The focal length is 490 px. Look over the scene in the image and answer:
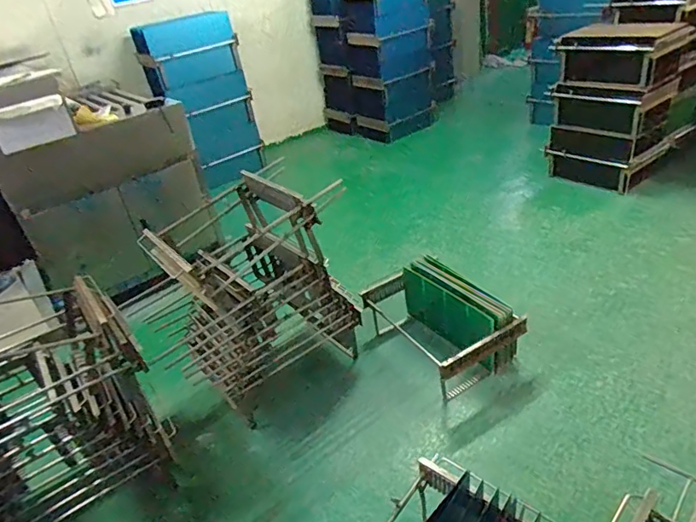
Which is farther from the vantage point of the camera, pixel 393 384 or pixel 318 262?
pixel 393 384

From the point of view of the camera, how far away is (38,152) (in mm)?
2302

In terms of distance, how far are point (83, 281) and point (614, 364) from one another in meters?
2.030

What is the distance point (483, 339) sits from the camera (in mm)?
1902

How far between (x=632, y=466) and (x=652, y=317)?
89.3 cm

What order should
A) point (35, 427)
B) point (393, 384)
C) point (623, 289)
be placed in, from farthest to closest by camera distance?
1. point (623, 289)
2. point (393, 384)
3. point (35, 427)

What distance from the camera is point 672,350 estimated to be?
2.051 metres

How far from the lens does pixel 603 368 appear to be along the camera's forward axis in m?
1.999

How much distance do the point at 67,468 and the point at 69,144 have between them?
1.574m

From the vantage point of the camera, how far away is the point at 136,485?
1617 mm

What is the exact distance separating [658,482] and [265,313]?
140.3 centimetres

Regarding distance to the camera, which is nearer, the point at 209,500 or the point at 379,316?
the point at 209,500

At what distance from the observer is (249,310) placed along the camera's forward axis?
1.753m

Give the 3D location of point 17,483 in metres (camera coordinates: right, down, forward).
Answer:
(-0.935, 0.628, 1.398)

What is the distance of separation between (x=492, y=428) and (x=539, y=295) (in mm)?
892

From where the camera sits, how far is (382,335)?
2.284 meters

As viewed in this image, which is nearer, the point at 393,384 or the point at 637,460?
the point at 637,460

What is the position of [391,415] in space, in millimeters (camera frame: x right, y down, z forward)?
(172, 607, 1939)

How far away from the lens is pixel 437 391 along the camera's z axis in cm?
200.2

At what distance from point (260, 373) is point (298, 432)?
0.891 ft

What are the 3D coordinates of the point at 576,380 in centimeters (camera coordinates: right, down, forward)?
(90.7, 47.6, 196.4)

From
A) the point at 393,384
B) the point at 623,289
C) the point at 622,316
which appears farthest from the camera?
the point at 623,289

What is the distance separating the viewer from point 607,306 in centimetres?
236.0
